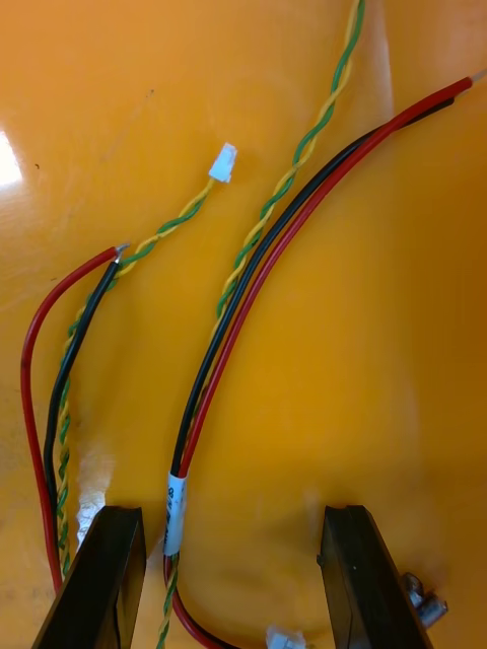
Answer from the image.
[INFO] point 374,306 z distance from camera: 8.6 cm
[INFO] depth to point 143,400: 9.2 cm
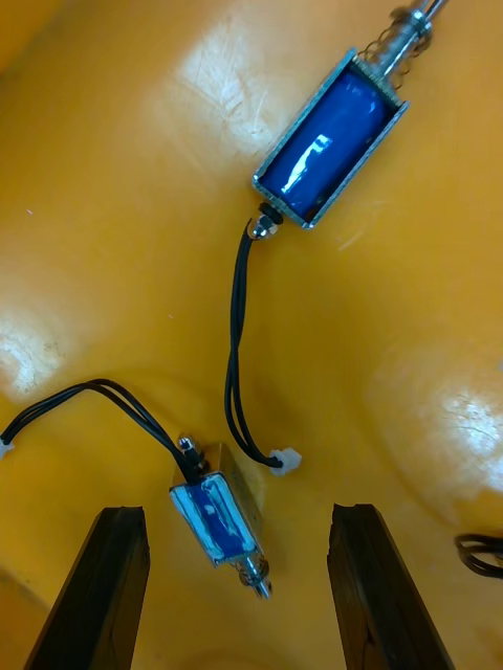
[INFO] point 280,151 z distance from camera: 8.0 cm
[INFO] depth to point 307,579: 13.0 cm
